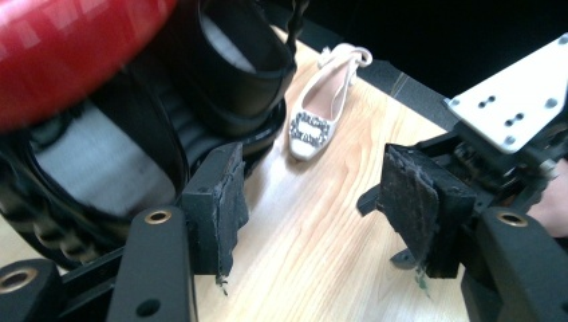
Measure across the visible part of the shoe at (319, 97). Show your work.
Physical span ≈ 7.0 cm
Opposite edges: (304, 89), (342, 109)
Span in pixels = sqrt((342 - 304)^2 + (109 - 89)^2) = 43 px
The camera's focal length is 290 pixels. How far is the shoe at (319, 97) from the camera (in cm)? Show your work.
Distance from the camera = focal length * physical span / span in pixels = 290 * 7.0 / 43 = 47.2 cm
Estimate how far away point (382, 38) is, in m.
1.26
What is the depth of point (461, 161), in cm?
23.3
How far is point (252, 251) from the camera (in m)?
0.36
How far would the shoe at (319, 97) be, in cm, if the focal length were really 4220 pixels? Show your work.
Distance from the camera = focal length * physical span / span in pixels = 4220 * 7.0 / 43 = 687.0 cm
